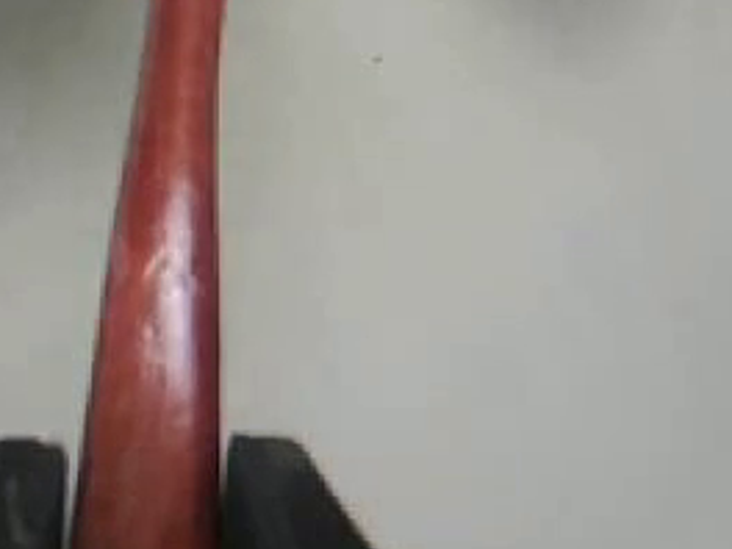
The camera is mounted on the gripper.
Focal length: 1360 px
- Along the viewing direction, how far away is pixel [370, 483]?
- 38.2 cm
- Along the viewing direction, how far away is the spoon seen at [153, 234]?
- 10.8 cm
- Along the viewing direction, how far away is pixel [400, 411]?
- 38.3 cm
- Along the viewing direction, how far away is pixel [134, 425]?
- 10.3 cm
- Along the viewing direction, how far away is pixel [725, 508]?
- 52.5 cm
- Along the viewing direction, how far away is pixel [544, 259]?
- 40.9 cm
